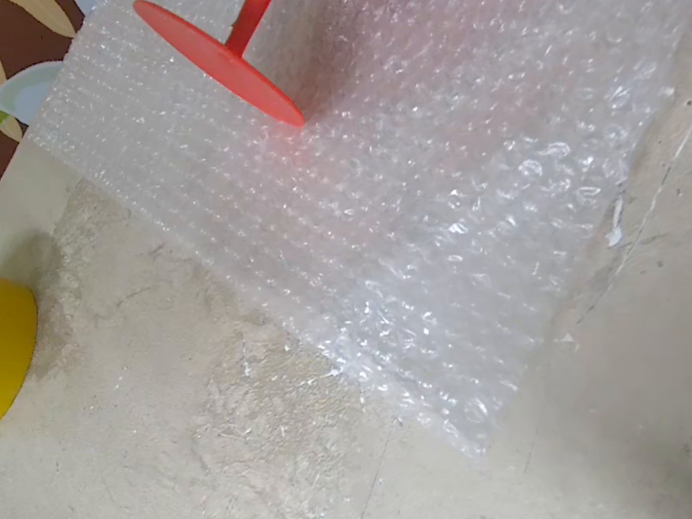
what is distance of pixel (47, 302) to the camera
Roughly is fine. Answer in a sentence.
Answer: Its depth is about 37 cm.
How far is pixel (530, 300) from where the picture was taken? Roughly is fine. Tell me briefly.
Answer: Roughly 18 cm from the viewpoint.
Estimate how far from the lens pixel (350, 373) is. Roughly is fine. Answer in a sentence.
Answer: I'd estimate 22 cm.
